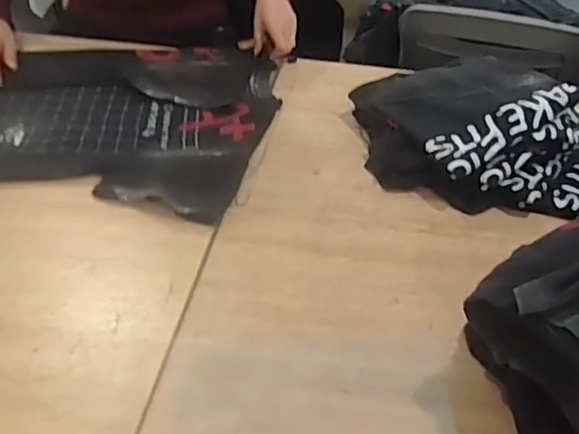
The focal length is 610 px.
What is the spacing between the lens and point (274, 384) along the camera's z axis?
0.675m

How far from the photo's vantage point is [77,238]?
85.7 centimetres

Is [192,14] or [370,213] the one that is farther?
[192,14]

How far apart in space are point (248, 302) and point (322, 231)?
0.518 ft

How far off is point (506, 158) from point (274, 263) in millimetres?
367

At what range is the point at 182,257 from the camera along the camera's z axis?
82.1 centimetres

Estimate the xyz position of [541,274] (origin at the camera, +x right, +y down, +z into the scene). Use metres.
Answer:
(0.244, 0.056, 0.563)

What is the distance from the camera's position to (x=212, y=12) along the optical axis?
126.9 centimetres

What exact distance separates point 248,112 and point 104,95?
249 mm

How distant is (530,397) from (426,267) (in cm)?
26.9

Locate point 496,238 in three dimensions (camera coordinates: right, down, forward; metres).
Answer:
(0.293, 0.030, 0.826)

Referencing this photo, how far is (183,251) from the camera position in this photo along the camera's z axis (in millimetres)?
828

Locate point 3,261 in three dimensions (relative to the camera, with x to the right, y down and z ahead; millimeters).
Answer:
(-355, 55, 829)

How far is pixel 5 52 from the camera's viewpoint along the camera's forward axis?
44.53 inches

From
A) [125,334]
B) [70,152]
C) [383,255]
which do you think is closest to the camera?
[125,334]

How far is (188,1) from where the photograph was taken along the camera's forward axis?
124.5 centimetres

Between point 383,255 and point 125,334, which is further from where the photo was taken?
point 383,255

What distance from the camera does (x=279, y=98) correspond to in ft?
3.542

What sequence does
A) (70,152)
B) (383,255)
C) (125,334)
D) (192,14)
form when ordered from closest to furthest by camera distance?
1. (125,334)
2. (383,255)
3. (70,152)
4. (192,14)

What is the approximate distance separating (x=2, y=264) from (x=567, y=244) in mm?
680

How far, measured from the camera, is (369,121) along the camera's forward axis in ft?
3.270

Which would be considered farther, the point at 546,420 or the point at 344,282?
the point at 344,282

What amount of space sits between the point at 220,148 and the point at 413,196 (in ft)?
1.029
